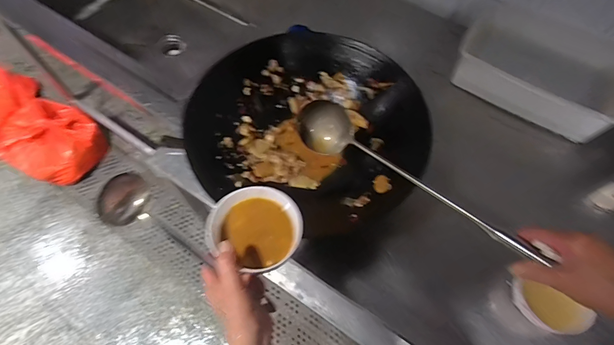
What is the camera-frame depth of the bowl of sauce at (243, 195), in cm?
47.0
